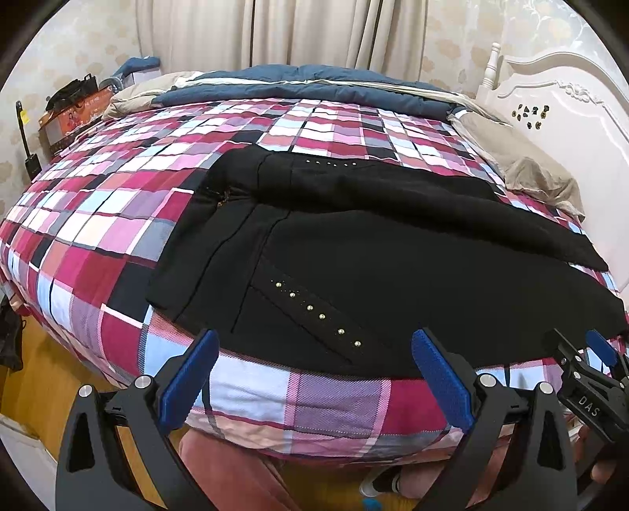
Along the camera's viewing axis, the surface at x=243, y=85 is 0.70 metres out.
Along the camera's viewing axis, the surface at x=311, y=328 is 0.18 metres out.
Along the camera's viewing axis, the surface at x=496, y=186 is 0.42 metres out.
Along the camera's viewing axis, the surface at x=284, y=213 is 0.26 metres out.
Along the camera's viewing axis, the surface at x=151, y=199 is 0.27 metres out.
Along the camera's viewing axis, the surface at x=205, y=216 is 0.24 metres out.
